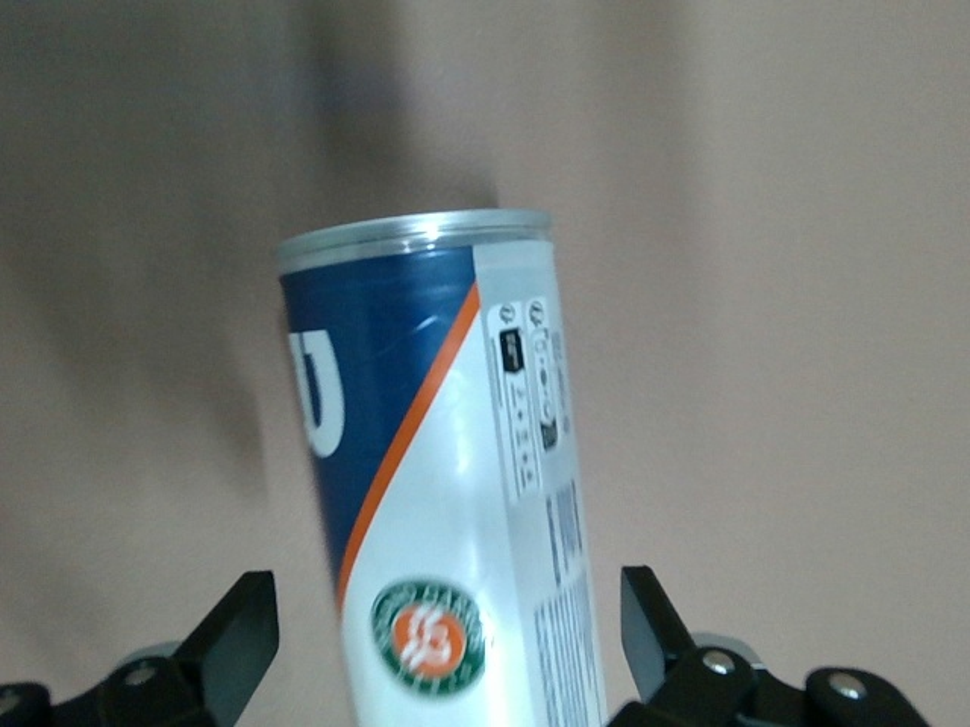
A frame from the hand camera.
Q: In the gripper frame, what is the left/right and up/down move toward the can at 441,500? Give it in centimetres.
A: left: 0.0 and up: 3.3
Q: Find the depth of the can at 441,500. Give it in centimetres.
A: 13.3
